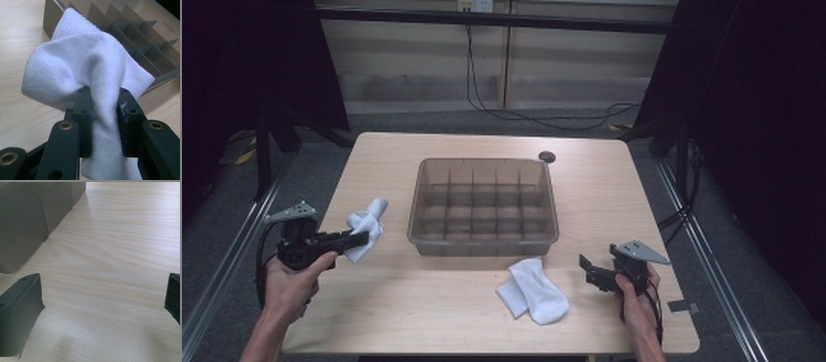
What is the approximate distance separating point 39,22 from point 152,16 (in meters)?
0.294

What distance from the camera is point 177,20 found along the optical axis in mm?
393

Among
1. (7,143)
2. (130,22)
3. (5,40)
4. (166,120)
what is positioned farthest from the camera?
(130,22)

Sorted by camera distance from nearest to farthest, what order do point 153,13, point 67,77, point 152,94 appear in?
1. point 67,77
2. point 152,94
3. point 153,13

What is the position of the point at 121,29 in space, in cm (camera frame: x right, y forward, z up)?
(6.9, 35.3, 13.0)

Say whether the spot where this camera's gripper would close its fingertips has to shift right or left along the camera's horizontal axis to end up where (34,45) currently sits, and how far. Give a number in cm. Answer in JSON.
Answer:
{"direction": "left", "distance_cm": 10.1}

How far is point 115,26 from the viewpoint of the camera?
318mm

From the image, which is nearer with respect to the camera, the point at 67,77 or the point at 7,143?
the point at 67,77

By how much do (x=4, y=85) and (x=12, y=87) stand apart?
10 mm

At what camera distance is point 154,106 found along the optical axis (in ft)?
0.975

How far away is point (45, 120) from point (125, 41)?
0.206 metres

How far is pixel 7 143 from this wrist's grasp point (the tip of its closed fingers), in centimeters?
12.5

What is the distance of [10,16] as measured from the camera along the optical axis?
295mm

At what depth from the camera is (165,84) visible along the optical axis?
350 millimetres

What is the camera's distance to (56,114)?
215mm

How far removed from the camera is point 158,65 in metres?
0.331

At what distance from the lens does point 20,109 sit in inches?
7.91

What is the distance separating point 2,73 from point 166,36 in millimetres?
388

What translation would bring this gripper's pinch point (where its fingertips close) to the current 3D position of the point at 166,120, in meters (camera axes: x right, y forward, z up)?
(0.128, 0.173, -0.046)

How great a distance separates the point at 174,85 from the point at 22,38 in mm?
324

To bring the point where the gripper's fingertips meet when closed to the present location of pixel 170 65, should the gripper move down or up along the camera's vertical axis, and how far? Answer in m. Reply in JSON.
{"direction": "up", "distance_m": 0.054}

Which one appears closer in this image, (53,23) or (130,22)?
(53,23)

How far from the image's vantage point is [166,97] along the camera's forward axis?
32.5cm

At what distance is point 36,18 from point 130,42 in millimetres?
189

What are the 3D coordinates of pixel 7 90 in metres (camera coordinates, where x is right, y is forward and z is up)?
(-0.108, 0.209, -0.001)

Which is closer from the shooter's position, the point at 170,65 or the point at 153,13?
the point at 170,65

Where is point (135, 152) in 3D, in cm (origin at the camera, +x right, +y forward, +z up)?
(2.1, 7.7, -3.0)
